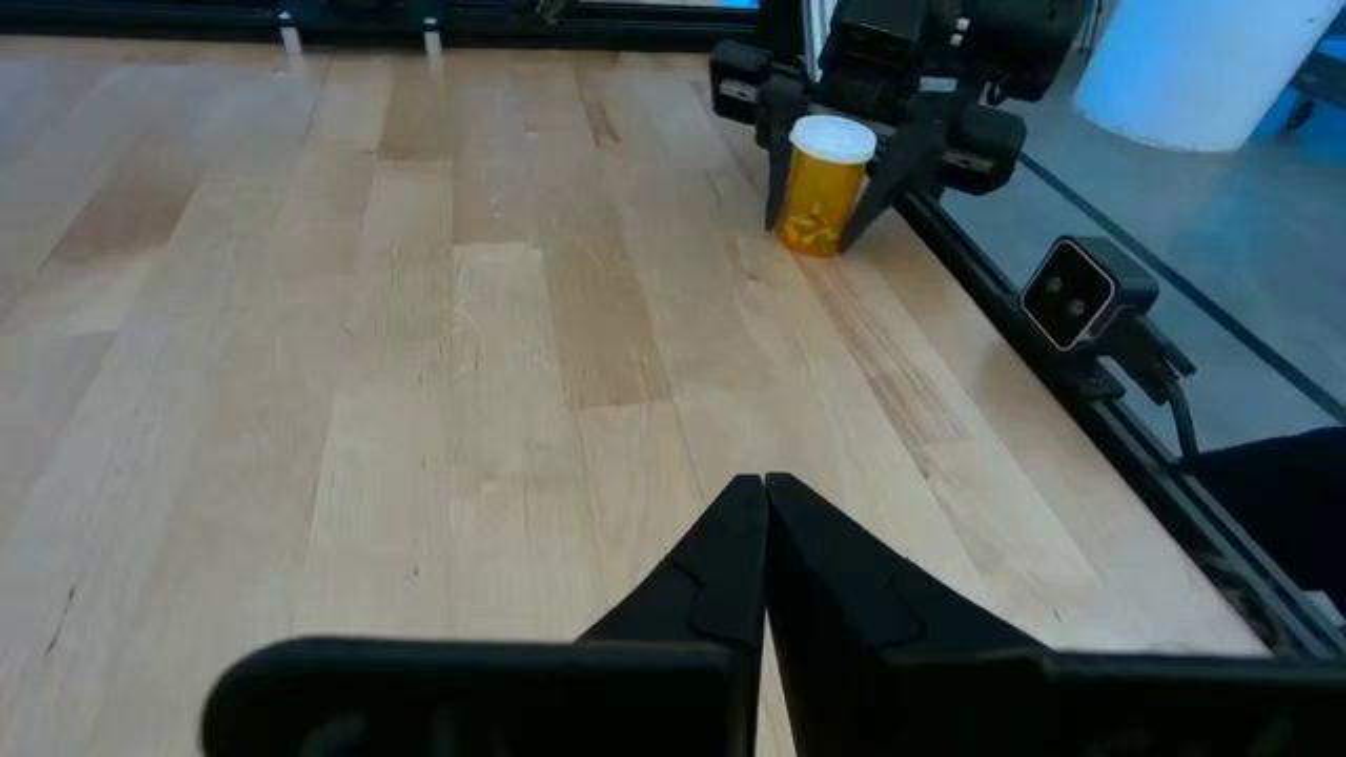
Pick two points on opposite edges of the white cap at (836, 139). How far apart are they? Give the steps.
Physical size ≈ 4.5 cm
Edge pixels: (791, 139), (875, 139)
Size in pixels = 875 - 791 = 84 px
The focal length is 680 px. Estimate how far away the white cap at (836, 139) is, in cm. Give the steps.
Distance from the camera = focal length × physical size / size in pixels = 680 × 4.5 / 84 = 36.4 cm
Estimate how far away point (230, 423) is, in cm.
26.5
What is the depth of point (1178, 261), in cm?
220.9
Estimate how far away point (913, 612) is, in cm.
6.2
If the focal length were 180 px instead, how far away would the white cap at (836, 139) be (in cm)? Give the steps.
Distance from the camera = focal length × physical size / size in pixels = 180 × 4.5 / 84 = 9.6 cm
